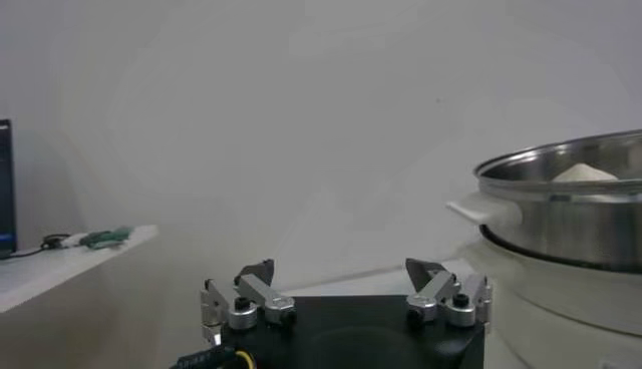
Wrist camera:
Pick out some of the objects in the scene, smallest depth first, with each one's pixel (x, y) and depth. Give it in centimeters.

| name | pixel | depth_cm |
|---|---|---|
| metal steamer pot | [517, 206] | 31.6 |
| black monitor | [8, 238] | 62.6 |

